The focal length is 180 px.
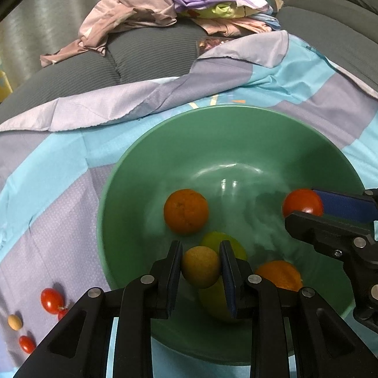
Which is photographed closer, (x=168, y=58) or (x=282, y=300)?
(x=282, y=300)

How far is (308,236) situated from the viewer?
0.08m

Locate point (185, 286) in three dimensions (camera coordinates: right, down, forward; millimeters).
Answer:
(-4, 80, 132)

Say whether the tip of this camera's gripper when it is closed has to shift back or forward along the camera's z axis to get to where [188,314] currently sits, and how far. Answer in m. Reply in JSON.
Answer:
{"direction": "back", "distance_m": 0.023}

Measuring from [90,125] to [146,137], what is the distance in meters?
0.23

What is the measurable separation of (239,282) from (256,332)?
2.7 cm

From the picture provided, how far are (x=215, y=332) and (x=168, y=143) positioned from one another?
160mm

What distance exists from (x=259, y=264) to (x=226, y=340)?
0.261 feet

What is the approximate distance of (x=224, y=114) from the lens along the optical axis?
6.53 inches

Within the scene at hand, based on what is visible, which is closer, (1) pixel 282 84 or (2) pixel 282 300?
(2) pixel 282 300

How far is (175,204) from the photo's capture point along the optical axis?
6.03 inches

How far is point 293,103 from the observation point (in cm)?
31.7

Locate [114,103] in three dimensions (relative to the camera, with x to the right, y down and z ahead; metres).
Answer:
(-0.150, -0.173, 0.308)

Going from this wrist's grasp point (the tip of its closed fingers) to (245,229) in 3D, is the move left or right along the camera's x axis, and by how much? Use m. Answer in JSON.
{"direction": "right", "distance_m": 0.045}

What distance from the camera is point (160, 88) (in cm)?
29.1

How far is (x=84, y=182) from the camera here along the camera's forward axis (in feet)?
0.63

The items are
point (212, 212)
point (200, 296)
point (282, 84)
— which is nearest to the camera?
point (200, 296)

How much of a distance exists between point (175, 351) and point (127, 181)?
0.12 meters

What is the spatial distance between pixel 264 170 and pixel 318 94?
0.34m

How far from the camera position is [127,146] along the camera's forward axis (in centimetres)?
24.9

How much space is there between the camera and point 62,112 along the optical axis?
284mm

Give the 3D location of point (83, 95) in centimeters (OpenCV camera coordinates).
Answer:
(-22.2, -19.5, 28.8)

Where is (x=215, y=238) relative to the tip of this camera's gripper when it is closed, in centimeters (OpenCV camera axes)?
(1.1, -0.3, 0.9)

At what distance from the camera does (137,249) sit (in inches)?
5.34

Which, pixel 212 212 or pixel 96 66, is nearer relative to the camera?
pixel 212 212

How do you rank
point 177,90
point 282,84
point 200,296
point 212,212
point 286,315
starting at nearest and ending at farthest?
point 286,315, point 200,296, point 212,212, point 177,90, point 282,84

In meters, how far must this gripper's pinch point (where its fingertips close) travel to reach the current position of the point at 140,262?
0.05
